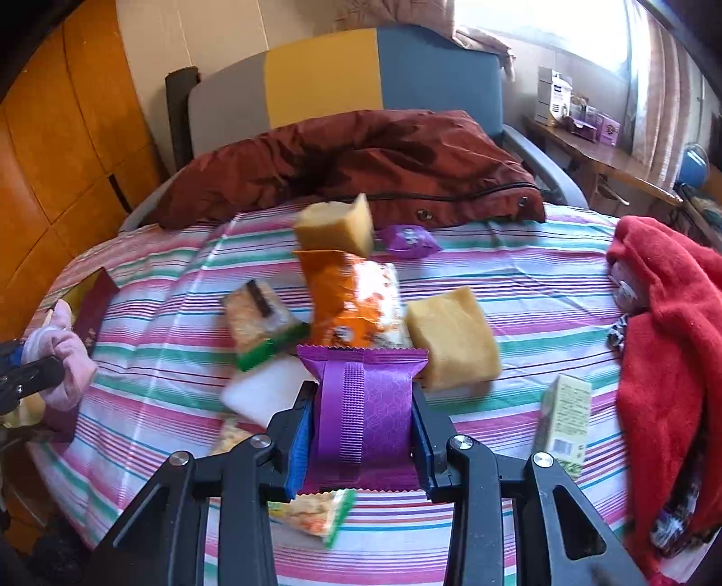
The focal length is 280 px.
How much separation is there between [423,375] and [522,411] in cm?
8.1

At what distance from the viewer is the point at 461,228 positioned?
0.995 ft

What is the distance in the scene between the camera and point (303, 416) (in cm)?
9.2

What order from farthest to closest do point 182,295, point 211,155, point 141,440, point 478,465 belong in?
point 211,155, point 182,295, point 141,440, point 478,465

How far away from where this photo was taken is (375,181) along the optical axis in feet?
0.996

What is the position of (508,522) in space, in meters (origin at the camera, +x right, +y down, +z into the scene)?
(0.099, 0.139, 0.127)

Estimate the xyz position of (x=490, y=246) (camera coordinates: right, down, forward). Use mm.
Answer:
(146, -78, 280)

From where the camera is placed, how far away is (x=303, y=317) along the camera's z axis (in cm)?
24.6

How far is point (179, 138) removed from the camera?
2.707ft

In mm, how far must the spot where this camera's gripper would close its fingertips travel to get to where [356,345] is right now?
46

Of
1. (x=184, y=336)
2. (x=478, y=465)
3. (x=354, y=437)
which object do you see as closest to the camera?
(x=478, y=465)

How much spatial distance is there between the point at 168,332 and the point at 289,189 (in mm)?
265

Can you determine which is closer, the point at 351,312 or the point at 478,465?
the point at 478,465

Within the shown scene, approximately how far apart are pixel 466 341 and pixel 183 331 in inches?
10.48

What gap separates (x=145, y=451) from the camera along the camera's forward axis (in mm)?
165

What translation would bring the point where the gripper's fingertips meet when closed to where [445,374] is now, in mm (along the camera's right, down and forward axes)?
(55, 2, 44)

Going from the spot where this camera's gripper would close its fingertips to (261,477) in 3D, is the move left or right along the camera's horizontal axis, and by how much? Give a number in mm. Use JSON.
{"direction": "left", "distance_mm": 29}

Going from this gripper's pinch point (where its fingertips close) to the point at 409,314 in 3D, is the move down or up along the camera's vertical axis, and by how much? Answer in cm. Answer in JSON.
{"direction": "up", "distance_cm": 3.7}

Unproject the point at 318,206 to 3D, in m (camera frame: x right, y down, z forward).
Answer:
(-0.046, -0.123, 0.291)

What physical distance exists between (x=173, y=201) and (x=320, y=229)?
0.880 feet

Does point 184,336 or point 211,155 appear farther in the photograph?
point 211,155

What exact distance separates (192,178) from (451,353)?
393 mm

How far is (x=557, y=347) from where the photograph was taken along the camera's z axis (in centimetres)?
19.5

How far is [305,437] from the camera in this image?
8.9 centimetres

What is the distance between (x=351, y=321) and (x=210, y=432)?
0.467 feet

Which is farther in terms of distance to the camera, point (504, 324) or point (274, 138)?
point (274, 138)

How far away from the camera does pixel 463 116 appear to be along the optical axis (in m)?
0.291
